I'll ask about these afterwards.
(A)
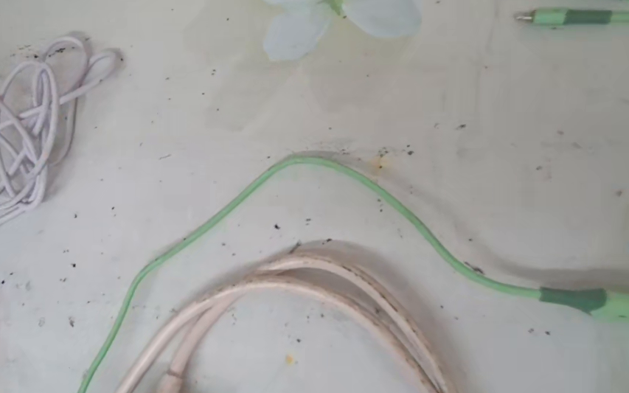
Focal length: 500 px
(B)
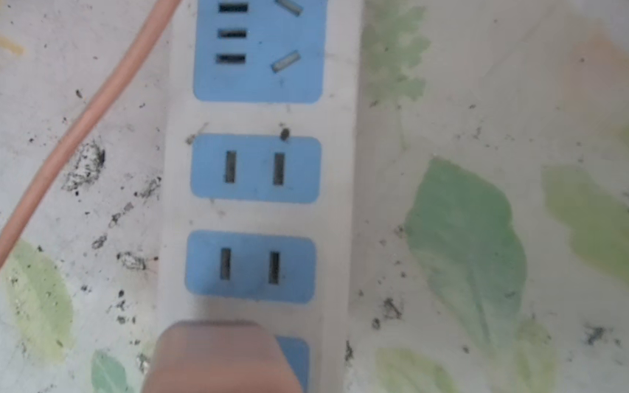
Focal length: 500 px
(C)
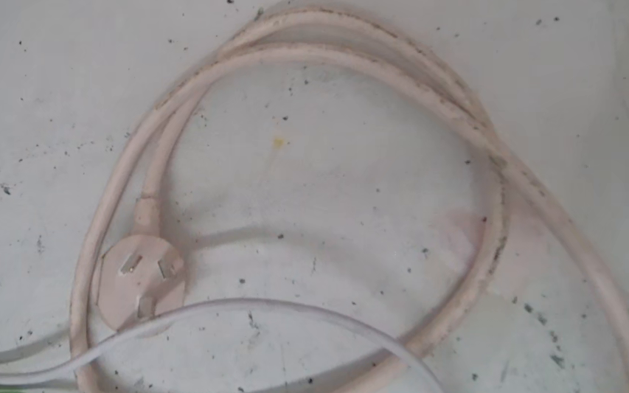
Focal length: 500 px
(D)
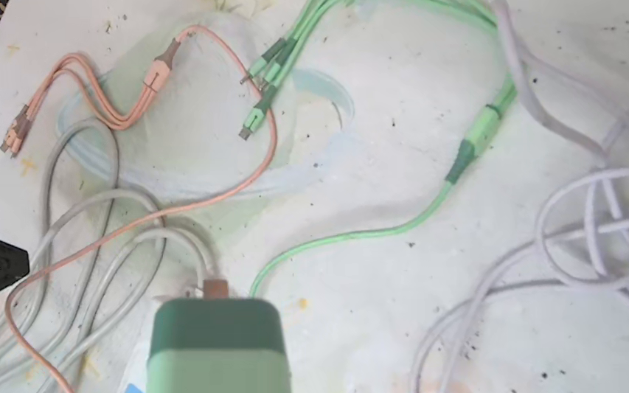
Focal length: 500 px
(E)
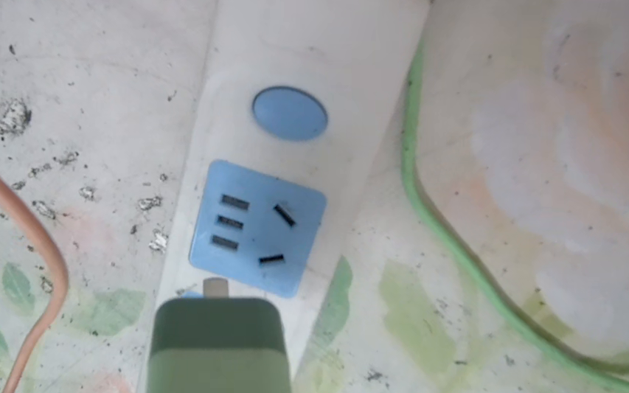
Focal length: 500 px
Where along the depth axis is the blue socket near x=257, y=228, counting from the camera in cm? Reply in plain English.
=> The blue socket near x=257, y=228 lies at roughly 14.4 cm from the camera.
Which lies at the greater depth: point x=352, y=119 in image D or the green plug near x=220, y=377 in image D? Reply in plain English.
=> Ranking point x=352, y=119 in image D and the green plug near x=220, y=377 in image D by depth, the farther comes out as point x=352, y=119 in image D.
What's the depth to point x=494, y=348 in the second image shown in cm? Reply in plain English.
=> Along the camera's viewing axis, point x=494, y=348 in the second image shown is 15.9 cm out.
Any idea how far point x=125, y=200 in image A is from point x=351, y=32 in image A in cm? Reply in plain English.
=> The distance from point x=125, y=200 in image A to point x=351, y=32 in image A is 16.0 cm.
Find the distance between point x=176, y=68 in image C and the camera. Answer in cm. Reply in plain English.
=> The picture puts point x=176, y=68 in image C at a depth of 20.7 cm.
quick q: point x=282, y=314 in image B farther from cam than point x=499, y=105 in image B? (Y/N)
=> N
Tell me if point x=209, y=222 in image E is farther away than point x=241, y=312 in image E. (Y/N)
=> Y
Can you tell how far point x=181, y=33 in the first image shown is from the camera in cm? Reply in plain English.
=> Point x=181, y=33 in the first image shown lies at roughly 30.8 cm from the camera.
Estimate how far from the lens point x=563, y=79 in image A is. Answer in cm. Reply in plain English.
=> Seen from the camera, point x=563, y=79 in image A lies at a depth of 26.2 cm.
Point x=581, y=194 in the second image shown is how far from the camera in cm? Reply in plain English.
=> Point x=581, y=194 in the second image shown appears at a camera distance of 15.9 cm.
